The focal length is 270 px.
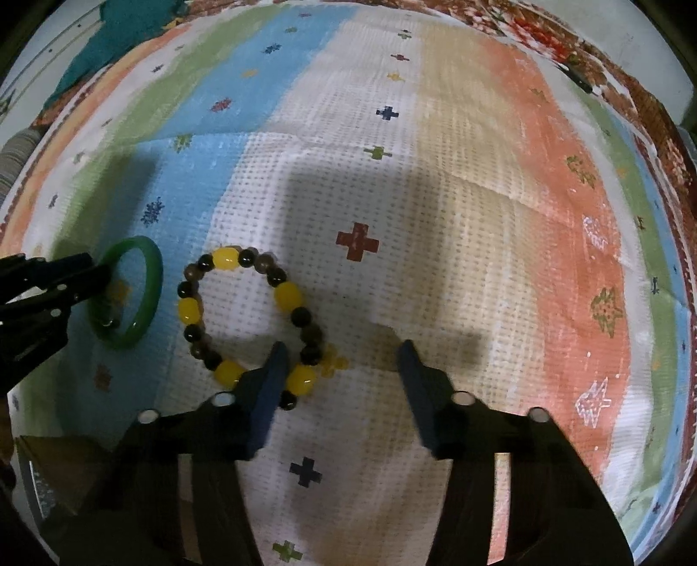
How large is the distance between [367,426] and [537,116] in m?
0.313

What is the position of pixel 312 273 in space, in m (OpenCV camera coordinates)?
(-0.016, -0.005, 0.126)

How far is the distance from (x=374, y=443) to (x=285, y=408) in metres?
0.044

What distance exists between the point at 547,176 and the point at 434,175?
10.9 cm

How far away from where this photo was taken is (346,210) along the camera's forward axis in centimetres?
13.5

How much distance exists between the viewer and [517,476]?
4.8 cm

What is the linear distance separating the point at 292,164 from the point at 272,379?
0.118m

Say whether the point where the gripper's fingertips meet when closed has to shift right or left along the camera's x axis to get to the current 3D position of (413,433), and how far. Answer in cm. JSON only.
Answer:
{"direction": "right", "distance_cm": 2.9}

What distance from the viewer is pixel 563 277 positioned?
0.431 ft

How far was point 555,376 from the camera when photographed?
0.116 metres

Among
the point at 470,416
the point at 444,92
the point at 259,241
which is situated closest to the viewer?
the point at 470,416

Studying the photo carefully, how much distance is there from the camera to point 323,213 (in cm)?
13.4

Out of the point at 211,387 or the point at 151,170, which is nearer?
the point at 211,387

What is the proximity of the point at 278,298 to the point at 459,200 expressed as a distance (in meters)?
0.112

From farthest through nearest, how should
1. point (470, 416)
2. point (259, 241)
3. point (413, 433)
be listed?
point (259, 241), point (413, 433), point (470, 416)

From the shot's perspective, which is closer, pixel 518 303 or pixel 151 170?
pixel 518 303

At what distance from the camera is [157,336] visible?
119 mm

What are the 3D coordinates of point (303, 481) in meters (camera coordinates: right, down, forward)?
(-0.020, 0.092, 0.099)

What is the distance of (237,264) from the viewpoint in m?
0.127

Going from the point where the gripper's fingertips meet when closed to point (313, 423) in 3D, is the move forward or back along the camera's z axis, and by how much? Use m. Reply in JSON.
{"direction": "back", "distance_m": 0.021}

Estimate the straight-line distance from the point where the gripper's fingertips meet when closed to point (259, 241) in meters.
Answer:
0.075

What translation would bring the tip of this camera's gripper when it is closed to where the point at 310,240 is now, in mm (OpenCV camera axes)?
(-19, -58, 1)

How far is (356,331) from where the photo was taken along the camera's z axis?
0.120 metres

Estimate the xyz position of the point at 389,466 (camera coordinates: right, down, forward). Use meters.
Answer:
(0.019, 0.084, 0.102)

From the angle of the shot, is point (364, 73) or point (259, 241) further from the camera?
point (364, 73)

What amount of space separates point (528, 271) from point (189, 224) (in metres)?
0.200

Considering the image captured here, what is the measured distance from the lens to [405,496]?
0.097 meters
